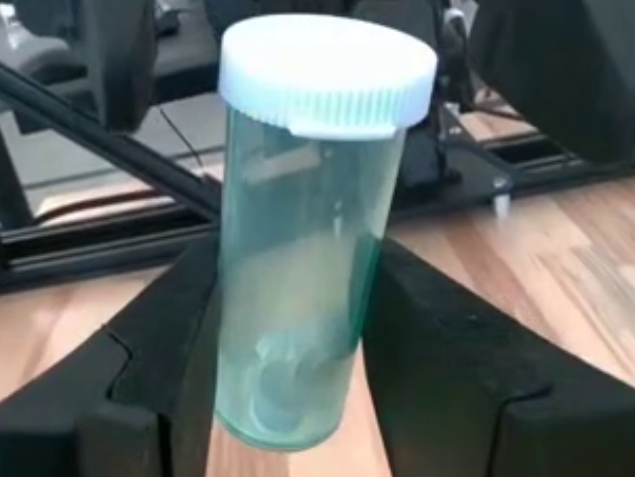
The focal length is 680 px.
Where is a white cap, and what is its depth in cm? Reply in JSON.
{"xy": [330, 77], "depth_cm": 7.9}
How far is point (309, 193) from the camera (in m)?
0.09
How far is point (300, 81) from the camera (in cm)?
8.0
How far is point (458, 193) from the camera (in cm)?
51.5
